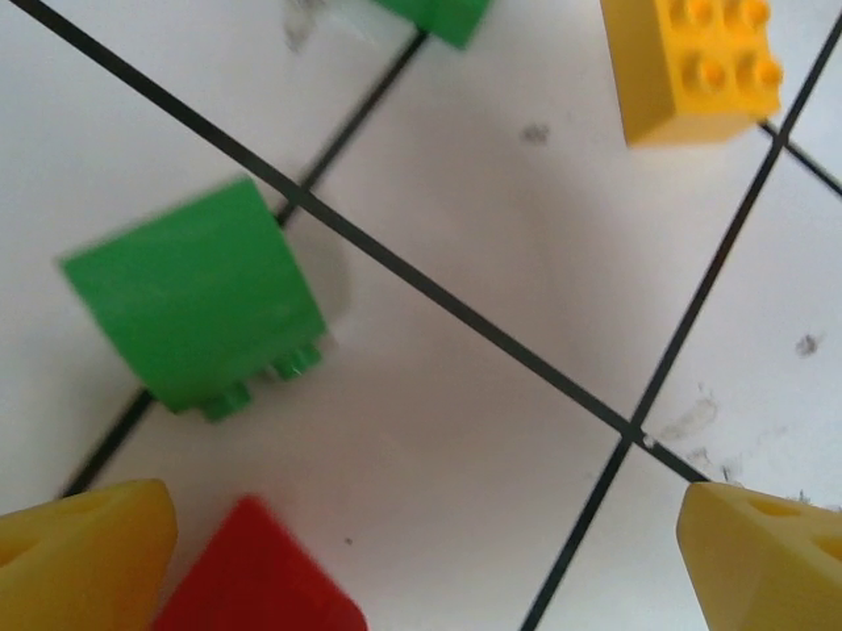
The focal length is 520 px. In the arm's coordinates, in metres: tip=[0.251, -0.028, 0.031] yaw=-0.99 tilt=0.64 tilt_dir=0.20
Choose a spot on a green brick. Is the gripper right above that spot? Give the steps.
Green brick: at (198, 309)
Going straight down, the gripper lands at: (397, 485)
Gap right in the picture ≈ -0.040 m
Gap up in the picture ≈ 0.034 m
Picture right, in the arm's axes = (cos(yaw), sin(yaw)) = (cos(-0.99), sin(-0.99)) = (0.549, -0.836)
Picture up, in the arm's axes = (-sin(yaw), cos(yaw)) = (0.836, 0.549)
Move = gap right * picture right + gap up * picture up = -0.040 * (0.549, -0.836) + 0.034 * (0.836, 0.549) = (0.006, 0.052) m
Target = tip + move = (0.251, -0.028) + (0.006, 0.052) = (0.257, 0.024) m
Length of the move = sqrt(0.006^2 + 0.052^2) = 0.052 m
Lined up (within 0.02 m)? 0.052 >= 0.02, so no
